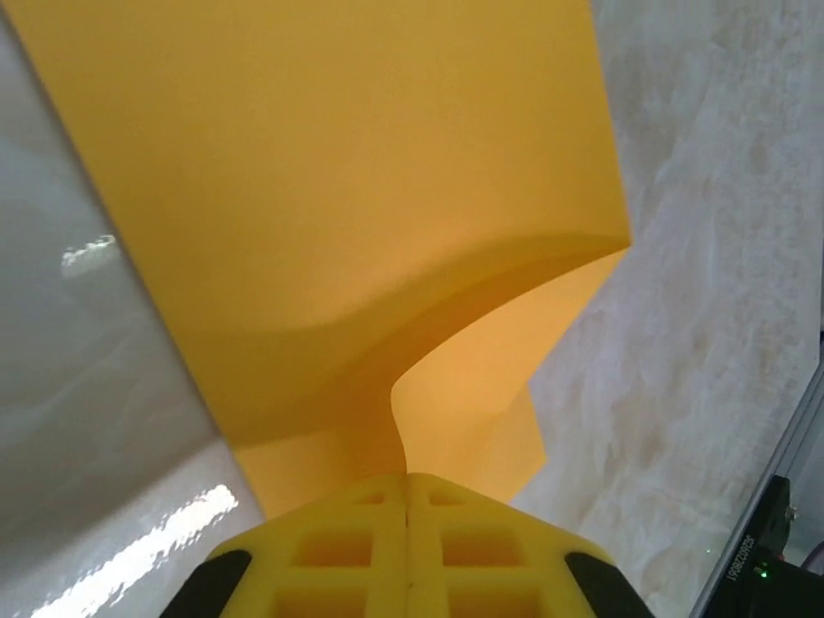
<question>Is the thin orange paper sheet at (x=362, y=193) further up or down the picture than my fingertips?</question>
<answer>up</answer>
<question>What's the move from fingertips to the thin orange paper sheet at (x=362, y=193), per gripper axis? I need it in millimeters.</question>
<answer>11 mm to the left, then 45 mm up, then 50 mm forward</answer>
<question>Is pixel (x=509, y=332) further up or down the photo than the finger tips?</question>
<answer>up</answer>
